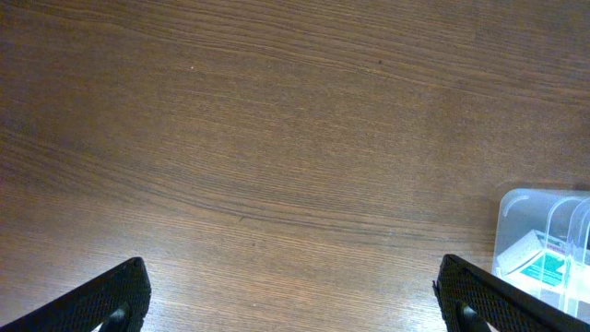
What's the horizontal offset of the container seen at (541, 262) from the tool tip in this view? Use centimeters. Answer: right: 23.0 centimeters
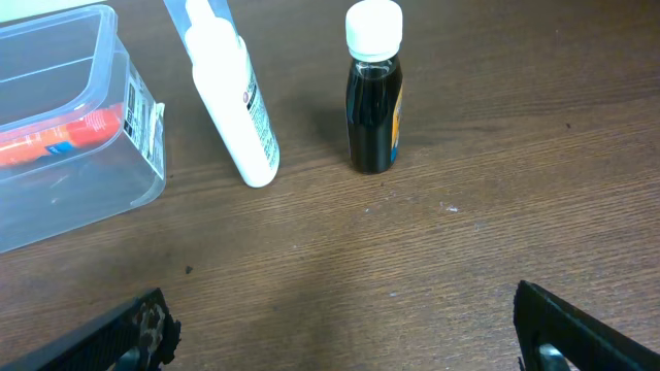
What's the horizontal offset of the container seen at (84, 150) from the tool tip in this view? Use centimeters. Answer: left: 14.8 centimeters
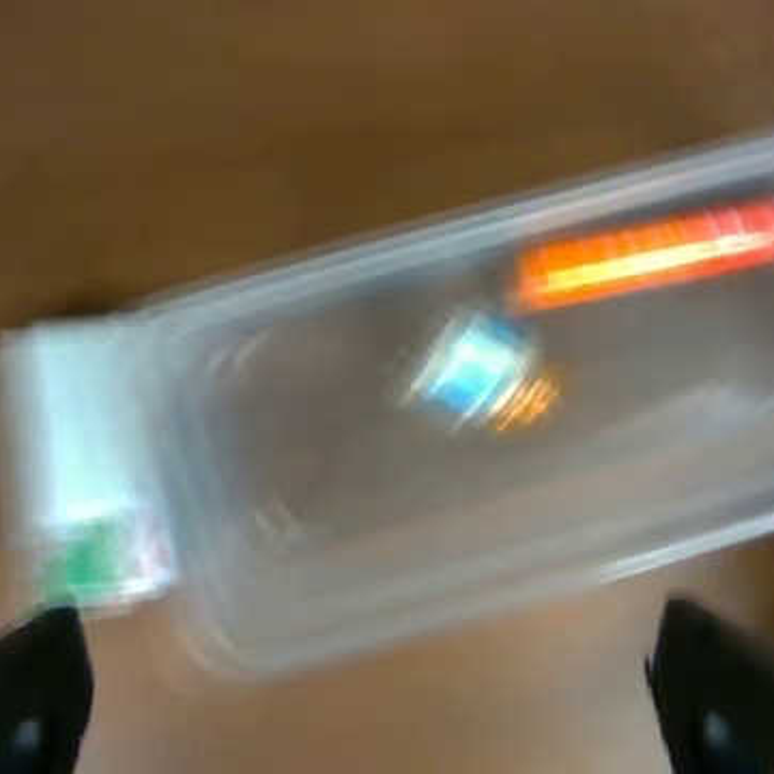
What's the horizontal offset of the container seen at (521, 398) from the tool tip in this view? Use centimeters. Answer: right: 6.9 centimeters
